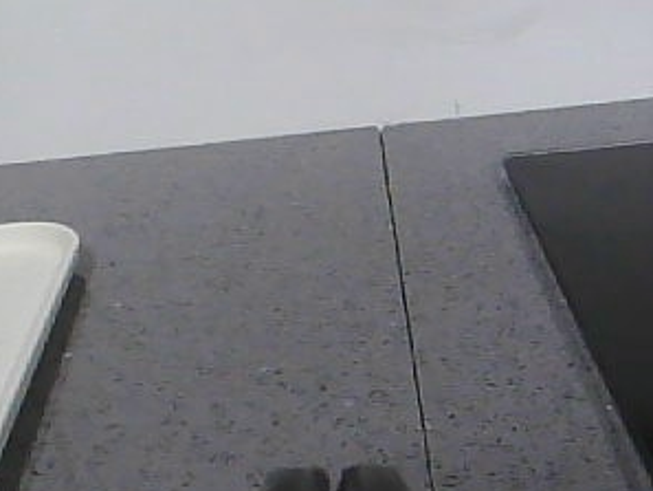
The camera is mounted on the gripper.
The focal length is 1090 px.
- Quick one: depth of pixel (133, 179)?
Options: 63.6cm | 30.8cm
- 63.6cm
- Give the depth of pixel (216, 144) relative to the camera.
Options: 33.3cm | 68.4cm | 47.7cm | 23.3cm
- 68.4cm
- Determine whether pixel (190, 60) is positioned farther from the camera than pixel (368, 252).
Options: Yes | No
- Yes
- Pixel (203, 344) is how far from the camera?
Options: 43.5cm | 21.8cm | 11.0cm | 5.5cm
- 43.5cm
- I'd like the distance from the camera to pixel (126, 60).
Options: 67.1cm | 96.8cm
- 67.1cm
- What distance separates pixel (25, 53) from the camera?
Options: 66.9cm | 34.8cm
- 66.9cm
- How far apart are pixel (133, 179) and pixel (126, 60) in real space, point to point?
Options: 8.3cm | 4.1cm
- 8.3cm
